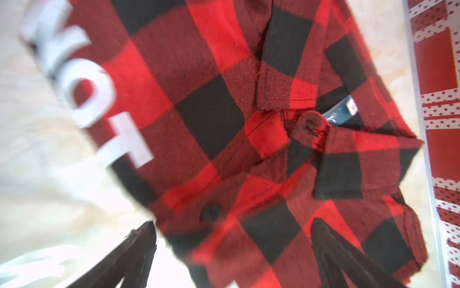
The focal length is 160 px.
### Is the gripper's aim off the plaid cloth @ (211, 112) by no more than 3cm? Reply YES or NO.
NO

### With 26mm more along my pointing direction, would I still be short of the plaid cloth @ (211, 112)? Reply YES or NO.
YES

